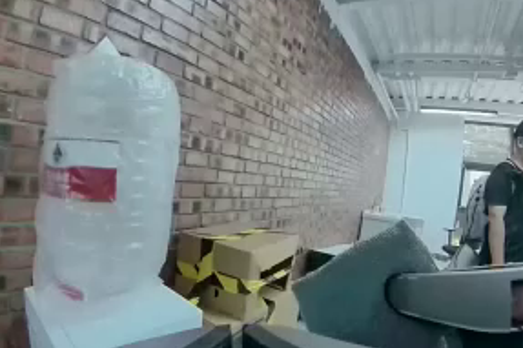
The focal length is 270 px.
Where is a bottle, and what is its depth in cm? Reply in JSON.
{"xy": [113, 112], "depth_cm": 41.0}
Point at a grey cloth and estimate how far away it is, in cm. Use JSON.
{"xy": [343, 296], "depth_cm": 16.7}
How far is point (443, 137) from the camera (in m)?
4.086
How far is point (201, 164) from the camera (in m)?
1.024
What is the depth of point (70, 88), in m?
0.384
